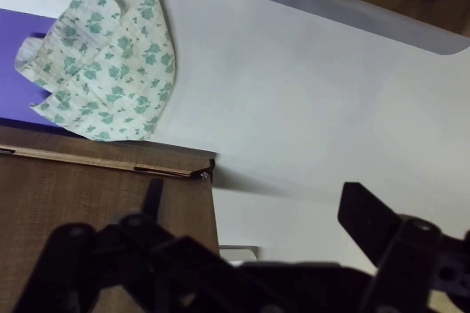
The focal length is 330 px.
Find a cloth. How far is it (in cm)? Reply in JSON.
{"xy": [101, 62], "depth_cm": 40.3}
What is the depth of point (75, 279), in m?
0.087
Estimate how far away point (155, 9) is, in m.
0.387
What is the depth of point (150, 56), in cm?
41.5
